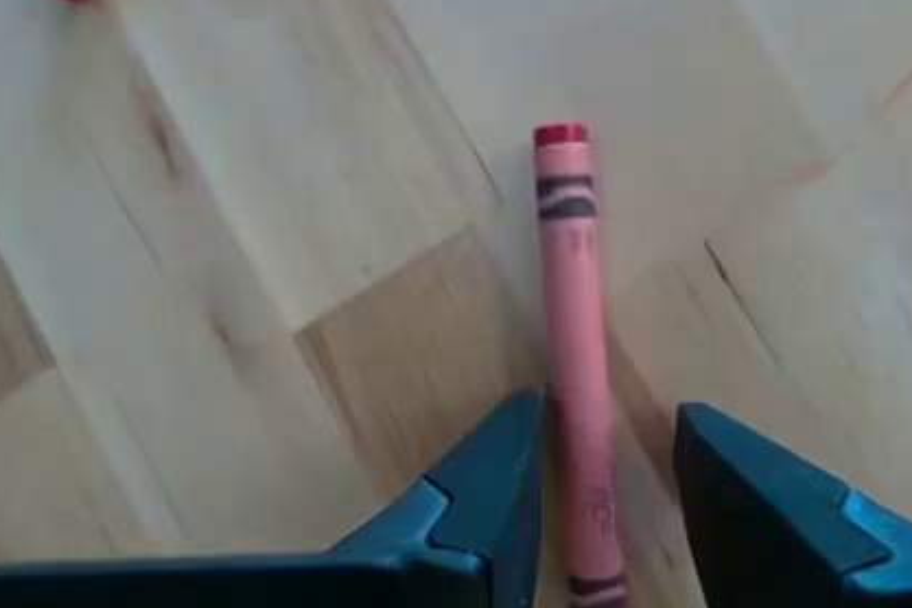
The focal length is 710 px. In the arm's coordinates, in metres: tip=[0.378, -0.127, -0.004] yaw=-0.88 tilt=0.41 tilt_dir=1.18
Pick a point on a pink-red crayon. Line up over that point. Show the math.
Pink-red crayon: pixel (563, 154)
Where the gripper would land: (630, 422)
Gap right in the image ≈ -0.009 m
Gap up in the image ≈ 0.041 m
Image right, in the arm's axes = (cos(yaw), sin(yaw)) = (cos(-0.88), sin(-0.88)) = (0.637, -0.771)
Image up, in the arm's axes = (-sin(yaw), cos(yaw)) = (0.771, 0.637)
Move = gap right · image right + gap up · image up = -0.009 · (0.637, -0.771) + 0.041 · (0.771, 0.637) = (0.026, 0.033) m
New position = tip + move = (0.378, -0.127) + (0.026, 0.033) = (0.404, -0.094) m
Length of the move = √(0.026² + 0.033²) = 0.042 m
Lined up before moving (within 0.02 m)? 0.042 ≥ 0.02, so no
